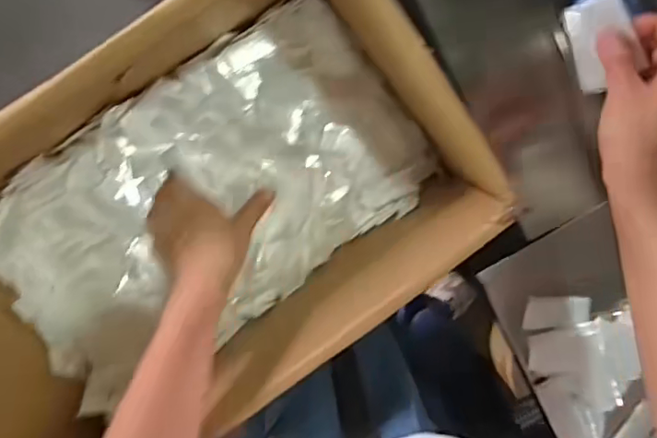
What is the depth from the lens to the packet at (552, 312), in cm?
52.9
